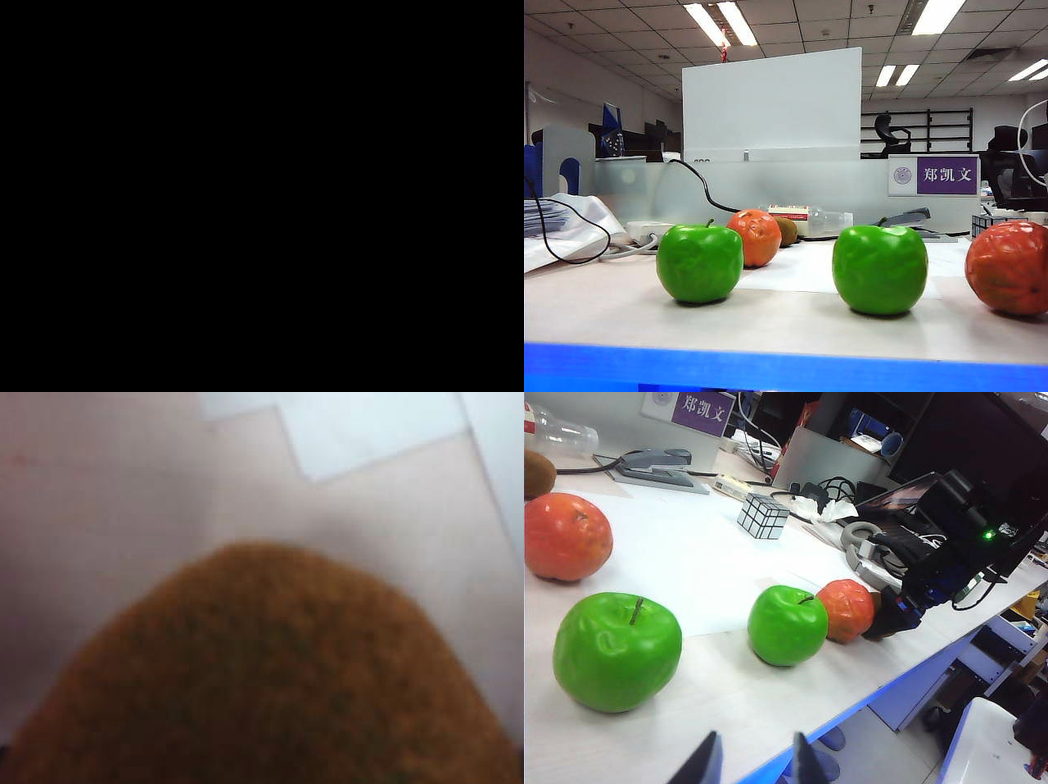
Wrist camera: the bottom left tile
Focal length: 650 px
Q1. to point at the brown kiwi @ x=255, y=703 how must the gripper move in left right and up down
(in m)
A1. 0.003 m left; 0.007 m up.

